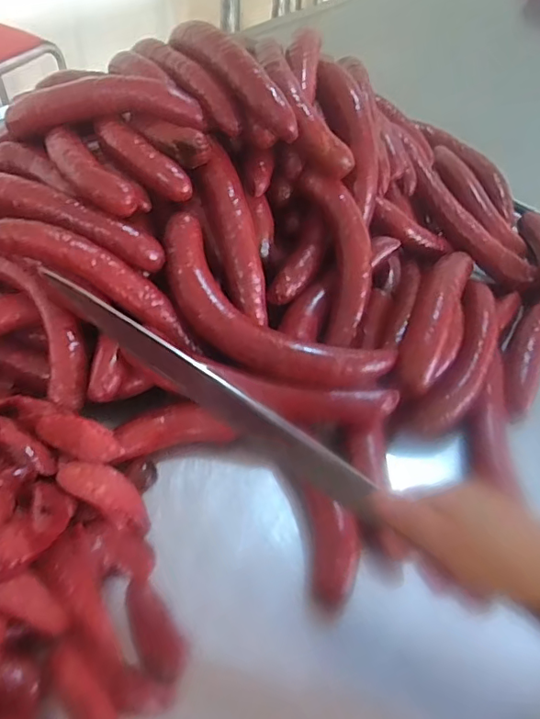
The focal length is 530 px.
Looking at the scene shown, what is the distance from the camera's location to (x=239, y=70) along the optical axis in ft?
1.705

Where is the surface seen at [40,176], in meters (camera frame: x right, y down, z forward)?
(-0.262, -0.209, 0.581)

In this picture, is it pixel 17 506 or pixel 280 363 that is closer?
pixel 17 506

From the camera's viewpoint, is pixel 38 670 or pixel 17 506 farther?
pixel 17 506

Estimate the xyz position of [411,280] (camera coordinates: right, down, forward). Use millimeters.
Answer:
(174, -98, 644)

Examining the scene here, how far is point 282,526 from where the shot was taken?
1.611 feet

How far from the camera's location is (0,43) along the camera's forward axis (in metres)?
1.657

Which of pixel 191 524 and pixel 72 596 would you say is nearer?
pixel 72 596

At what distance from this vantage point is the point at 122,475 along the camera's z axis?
0.487 metres

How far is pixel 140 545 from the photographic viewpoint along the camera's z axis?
0.459 metres

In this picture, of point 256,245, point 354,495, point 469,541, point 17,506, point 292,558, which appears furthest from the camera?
point 256,245

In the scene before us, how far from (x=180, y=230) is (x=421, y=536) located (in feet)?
1.195

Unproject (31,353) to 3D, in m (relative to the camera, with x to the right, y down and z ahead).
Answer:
(-0.252, -0.007, 0.549)

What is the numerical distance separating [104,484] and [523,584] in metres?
0.334

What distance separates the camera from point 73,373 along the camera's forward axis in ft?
1.653

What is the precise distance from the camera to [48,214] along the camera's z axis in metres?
0.499

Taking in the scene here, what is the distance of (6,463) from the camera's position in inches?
18.44

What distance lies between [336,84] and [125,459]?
19.08 inches

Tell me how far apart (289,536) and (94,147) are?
1.559 feet

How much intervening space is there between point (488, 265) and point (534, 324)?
4.50 inches

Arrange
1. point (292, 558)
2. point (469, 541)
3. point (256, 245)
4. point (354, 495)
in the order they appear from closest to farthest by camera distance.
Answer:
point (469, 541) < point (354, 495) < point (292, 558) < point (256, 245)

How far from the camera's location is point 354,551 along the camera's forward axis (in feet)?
1.464

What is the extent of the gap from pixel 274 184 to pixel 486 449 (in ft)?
1.195
